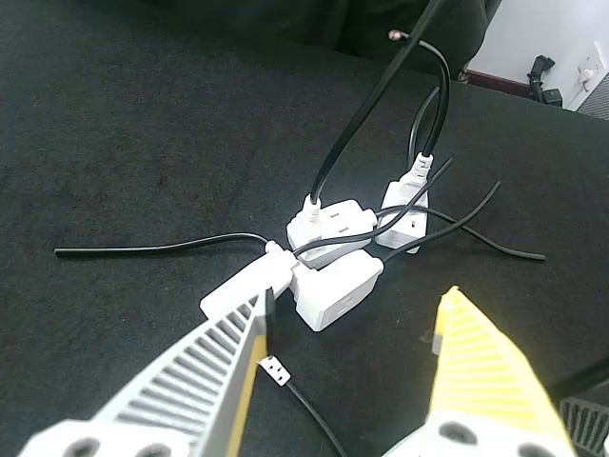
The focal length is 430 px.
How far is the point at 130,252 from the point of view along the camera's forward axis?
0.845 ft

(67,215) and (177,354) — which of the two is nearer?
(177,354)

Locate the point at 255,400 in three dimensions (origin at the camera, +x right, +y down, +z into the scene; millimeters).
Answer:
(-20, 89, 219)

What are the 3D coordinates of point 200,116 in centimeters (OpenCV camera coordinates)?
(-7.3, -8.3, 33.7)

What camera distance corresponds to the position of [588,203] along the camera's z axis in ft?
1.125

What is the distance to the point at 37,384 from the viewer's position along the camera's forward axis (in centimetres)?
20.9

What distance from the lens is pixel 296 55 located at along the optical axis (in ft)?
1.330

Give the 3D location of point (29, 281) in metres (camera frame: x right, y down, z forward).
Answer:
(-0.145, 0.032, 0.239)

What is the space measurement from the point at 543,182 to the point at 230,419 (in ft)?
1.132

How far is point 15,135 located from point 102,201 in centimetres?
8.6

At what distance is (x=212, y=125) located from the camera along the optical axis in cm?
33.3

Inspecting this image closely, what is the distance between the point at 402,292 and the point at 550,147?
22.1 centimetres

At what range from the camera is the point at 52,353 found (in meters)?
0.218

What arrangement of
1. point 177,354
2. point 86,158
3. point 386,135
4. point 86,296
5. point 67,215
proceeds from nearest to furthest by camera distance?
1. point 177,354
2. point 86,296
3. point 67,215
4. point 86,158
5. point 386,135

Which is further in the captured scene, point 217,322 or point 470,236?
point 470,236

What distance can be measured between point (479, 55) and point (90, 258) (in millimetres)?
1460

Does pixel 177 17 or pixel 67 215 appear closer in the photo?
pixel 67 215

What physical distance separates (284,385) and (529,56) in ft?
4.785

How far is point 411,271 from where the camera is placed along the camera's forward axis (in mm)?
279

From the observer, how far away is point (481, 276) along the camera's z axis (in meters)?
0.285

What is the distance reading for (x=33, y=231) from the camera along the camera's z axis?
10.14 inches

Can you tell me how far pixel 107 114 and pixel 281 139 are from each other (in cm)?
13.1

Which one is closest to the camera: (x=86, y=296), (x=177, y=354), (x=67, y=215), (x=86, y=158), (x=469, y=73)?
(x=177, y=354)
